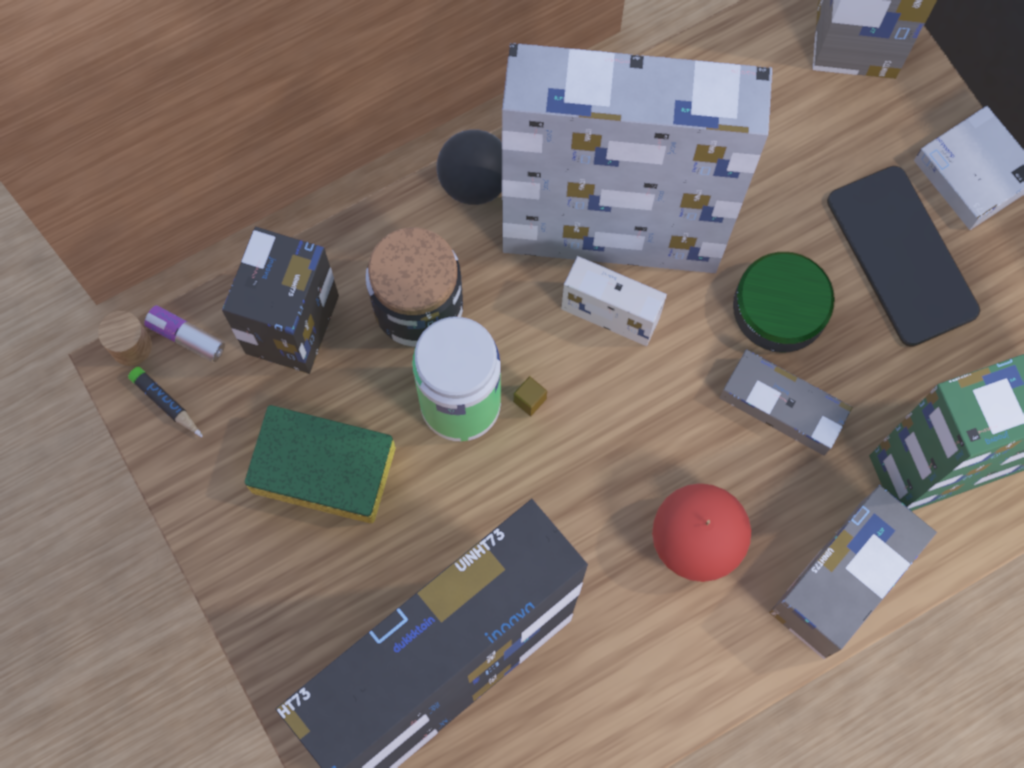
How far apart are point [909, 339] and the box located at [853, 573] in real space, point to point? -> 0.24 m.
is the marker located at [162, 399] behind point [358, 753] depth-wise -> Yes.
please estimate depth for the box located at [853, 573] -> 1.27 m.
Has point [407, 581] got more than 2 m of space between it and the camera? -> No.
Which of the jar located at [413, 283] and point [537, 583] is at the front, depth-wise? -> Point [537, 583].
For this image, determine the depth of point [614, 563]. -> 1.34 m.
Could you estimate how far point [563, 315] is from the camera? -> 1.40 m.
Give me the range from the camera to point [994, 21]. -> 1.56 m.
